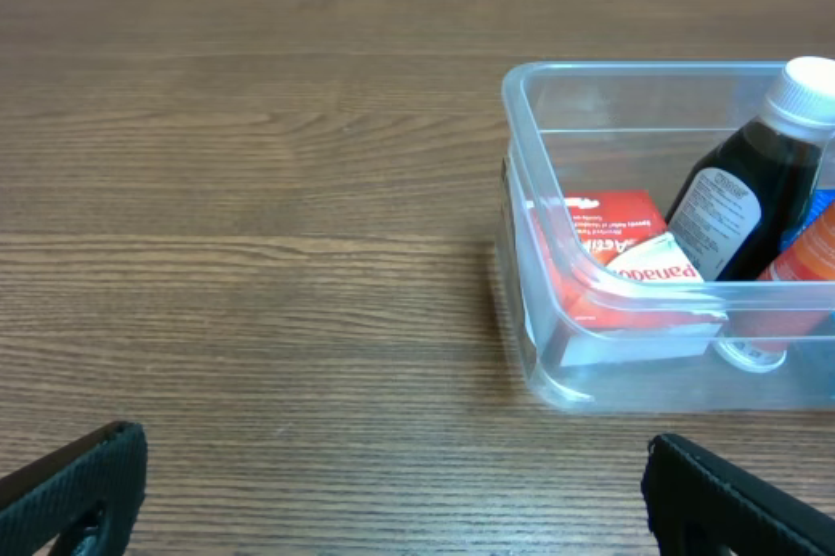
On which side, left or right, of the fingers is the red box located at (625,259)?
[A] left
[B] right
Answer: [B]
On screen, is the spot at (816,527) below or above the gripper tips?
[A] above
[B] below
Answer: [B]
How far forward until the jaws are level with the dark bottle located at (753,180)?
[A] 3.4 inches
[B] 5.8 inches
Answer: [B]
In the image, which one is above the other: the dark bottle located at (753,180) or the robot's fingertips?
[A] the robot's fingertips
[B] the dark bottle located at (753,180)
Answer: [B]
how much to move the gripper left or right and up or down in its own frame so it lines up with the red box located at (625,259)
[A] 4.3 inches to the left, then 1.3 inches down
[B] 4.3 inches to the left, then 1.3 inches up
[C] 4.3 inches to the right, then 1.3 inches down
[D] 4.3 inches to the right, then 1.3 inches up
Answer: [C]
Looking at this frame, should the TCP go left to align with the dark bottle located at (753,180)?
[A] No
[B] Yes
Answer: [A]
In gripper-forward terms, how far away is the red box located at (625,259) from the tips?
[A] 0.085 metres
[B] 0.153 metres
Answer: [B]
